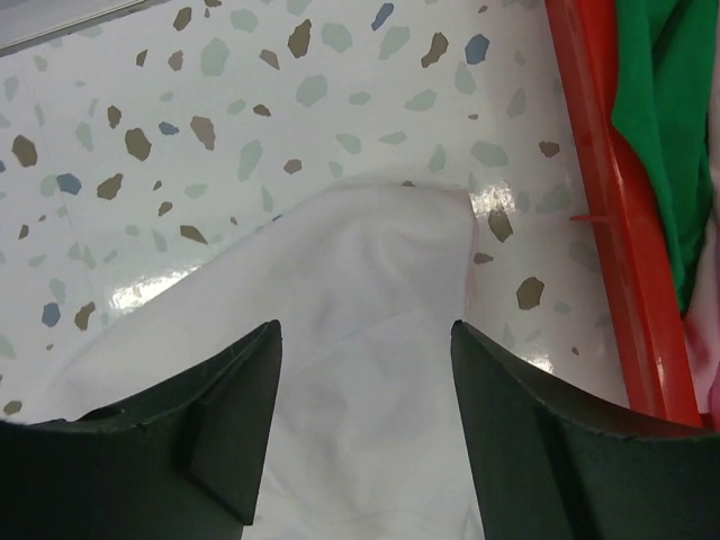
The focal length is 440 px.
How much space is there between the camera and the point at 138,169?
25.6cm

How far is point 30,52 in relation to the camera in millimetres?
253

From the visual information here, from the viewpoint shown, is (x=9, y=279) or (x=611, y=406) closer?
(x=611, y=406)

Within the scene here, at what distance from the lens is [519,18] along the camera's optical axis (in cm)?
23.2

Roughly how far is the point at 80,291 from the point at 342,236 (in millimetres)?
165

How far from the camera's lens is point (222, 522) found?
0.09m

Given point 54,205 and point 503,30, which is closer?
point 503,30

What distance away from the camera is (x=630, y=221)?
164 mm

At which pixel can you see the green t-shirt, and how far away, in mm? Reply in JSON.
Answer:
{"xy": [664, 113], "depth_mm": 188}

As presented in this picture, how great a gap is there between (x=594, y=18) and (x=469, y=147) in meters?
0.09

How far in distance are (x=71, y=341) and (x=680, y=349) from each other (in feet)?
1.05

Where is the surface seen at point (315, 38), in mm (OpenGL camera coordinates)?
(-29, 130, -241)

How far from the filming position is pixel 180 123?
0.25m

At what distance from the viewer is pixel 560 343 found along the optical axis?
9.85 inches

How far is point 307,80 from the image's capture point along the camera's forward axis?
0.798 feet

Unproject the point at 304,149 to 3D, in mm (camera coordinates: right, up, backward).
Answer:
(-36, 72, -248)

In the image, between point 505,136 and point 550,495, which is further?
point 505,136

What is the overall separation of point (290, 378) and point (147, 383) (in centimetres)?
9.0
